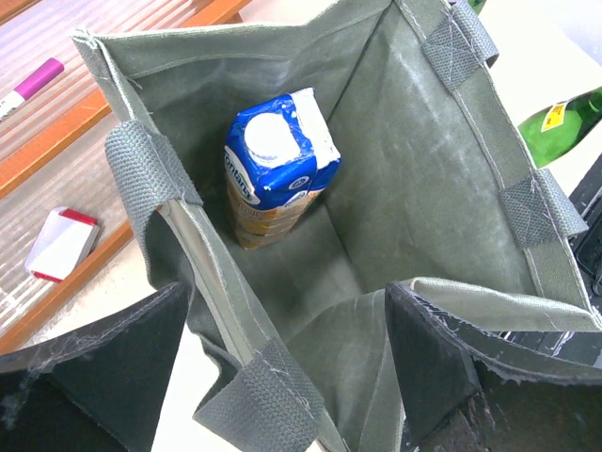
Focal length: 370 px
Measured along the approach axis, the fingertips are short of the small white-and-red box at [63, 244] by 17.6 cm.
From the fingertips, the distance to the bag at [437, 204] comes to 17.7 cm.
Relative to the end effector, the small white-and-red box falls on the left.
